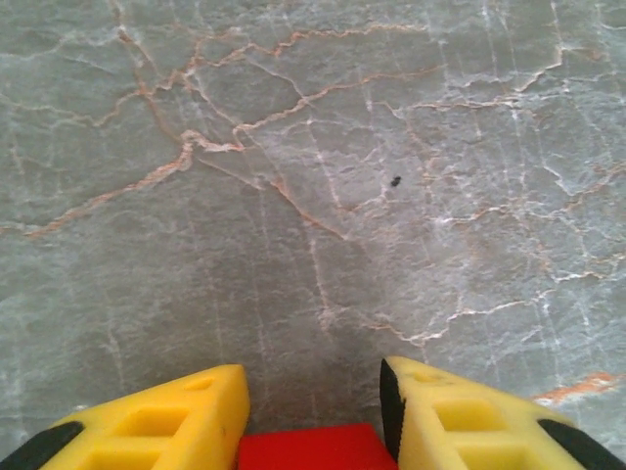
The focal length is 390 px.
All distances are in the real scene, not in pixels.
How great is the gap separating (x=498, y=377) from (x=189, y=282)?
0.09m

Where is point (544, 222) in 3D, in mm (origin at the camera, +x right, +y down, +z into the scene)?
(67, -4, 108)

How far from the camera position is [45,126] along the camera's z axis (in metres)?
0.09

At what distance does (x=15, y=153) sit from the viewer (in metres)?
0.09

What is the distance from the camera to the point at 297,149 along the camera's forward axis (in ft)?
0.31

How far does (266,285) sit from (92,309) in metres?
0.04

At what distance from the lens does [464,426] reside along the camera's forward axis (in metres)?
0.07

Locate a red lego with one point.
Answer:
(308,448)

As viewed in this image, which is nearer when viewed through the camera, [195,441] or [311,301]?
[195,441]

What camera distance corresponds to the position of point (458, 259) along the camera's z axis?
0.10m

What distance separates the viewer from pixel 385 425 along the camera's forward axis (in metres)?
0.09

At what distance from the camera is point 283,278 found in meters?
0.10

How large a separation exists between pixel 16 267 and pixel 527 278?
0.422 feet

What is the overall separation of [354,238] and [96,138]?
2.58 inches

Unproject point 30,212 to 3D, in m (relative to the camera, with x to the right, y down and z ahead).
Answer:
(-0.062, -0.005, 0.085)

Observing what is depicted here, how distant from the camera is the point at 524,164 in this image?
107 millimetres

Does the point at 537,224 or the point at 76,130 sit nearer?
the point at 76,130
